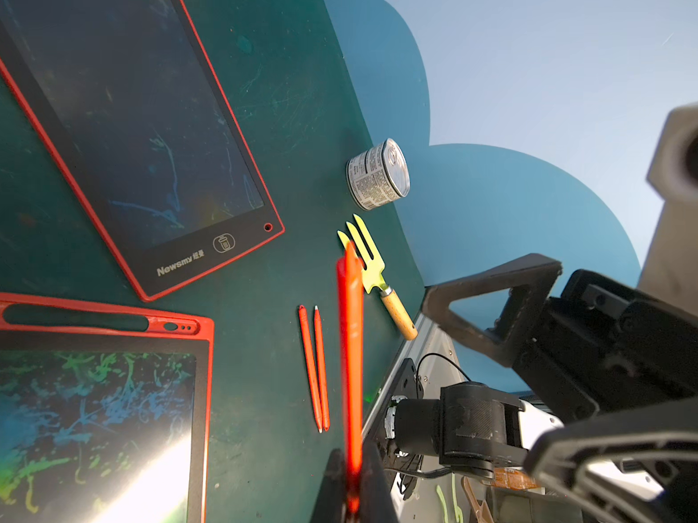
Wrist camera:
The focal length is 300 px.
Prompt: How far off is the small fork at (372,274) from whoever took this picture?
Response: About 40.7 cm

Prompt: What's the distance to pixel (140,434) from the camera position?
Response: About 16.7 cm

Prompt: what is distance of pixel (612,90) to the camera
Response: About 41.4 cm

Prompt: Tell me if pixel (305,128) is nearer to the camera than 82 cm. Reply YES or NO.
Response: YES

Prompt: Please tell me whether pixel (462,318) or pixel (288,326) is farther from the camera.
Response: Pixel (288,326)

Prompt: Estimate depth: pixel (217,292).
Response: About 22.5 cm

